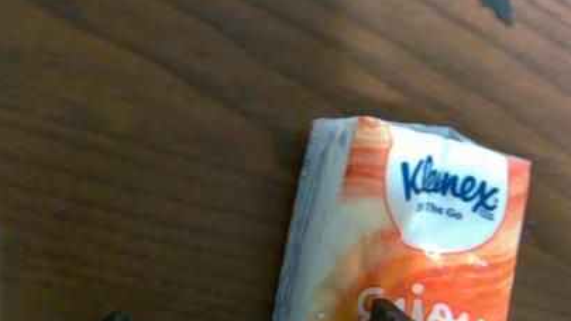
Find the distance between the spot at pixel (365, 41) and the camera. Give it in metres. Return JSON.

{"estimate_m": 0.131}

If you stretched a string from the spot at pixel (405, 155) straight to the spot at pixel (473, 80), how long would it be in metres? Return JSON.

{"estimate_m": 0.061}

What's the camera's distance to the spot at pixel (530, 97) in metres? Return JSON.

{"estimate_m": 0.156}

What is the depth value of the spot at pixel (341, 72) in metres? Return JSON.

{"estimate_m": 0.127}

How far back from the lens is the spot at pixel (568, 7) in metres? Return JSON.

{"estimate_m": 0.167}

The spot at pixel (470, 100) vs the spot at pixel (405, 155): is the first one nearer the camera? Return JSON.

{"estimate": false}

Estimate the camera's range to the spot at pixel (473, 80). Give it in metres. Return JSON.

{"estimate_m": 0.146}

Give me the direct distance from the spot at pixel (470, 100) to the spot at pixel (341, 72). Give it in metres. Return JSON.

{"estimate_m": 0.045}

